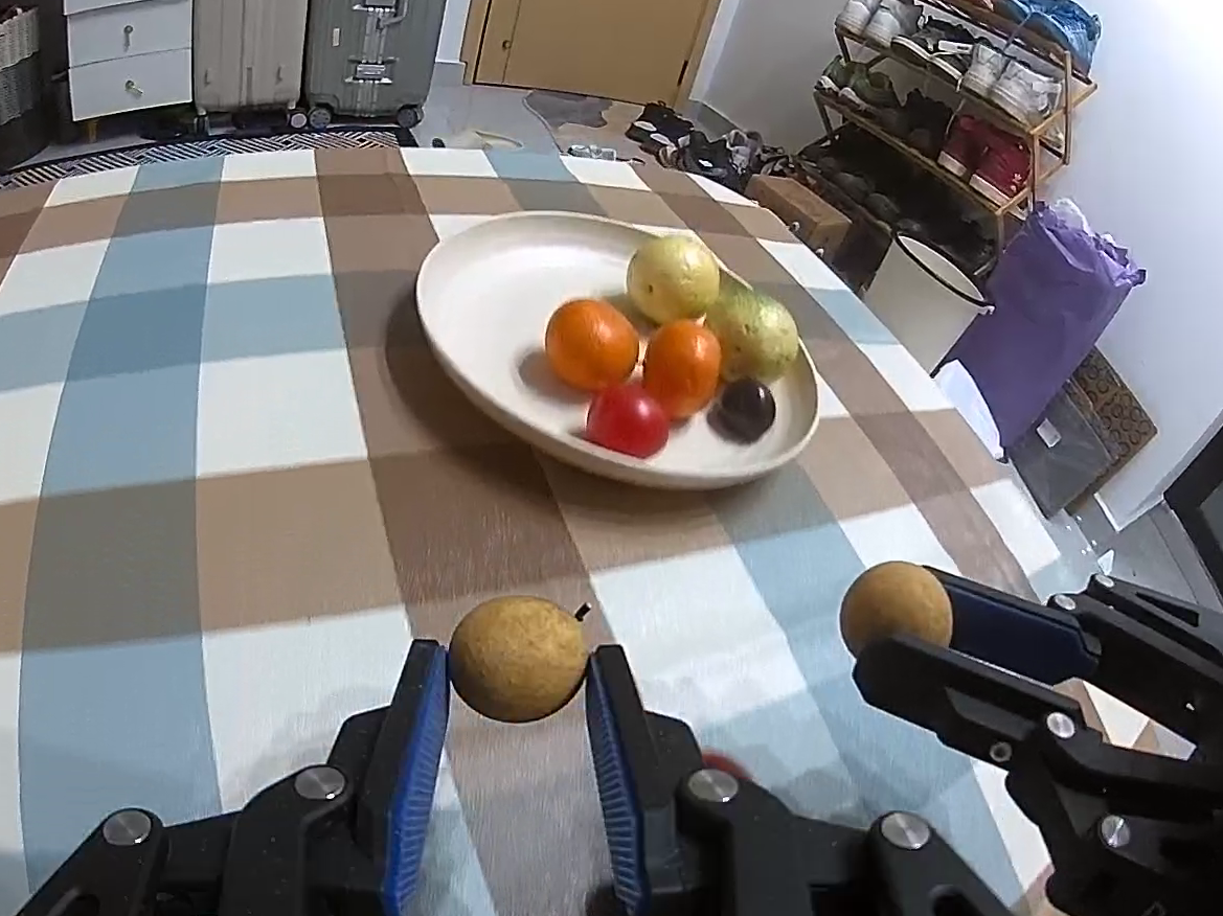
Would a person carrying the purple bag at 1037,357 over to the brown round fruit at 520,649 have to move it toward the right or the left side of the photo?
=> left
Someone wants to drag the purple bag at 1037,357 to the cream plate at 491,291. Do they drag it right or left in the picture?
=> left
Quick check: is the brown round fruit at 520,649 narrow enough for fingers that open to 5.2 cm?
=> yep
The purple bag at 1037,357 is the goal; which way does the brown round fruit at 520,649 move relative to the camera: farther or closer?
=> farther
The cream plate at 491,291 is staying where it is; to get the purple bag at 1037,357 there, must it go farther from the camera or closer to it?
=> closer
As seen in the frame, should the cream plate at 491,291 be carried up or down to reach the brown round fruit at 520,649?
=> down
vertically in the picture, does the purple bag at 1037,357 go down or up to reach the brown round fruit at 520,649?
=> down
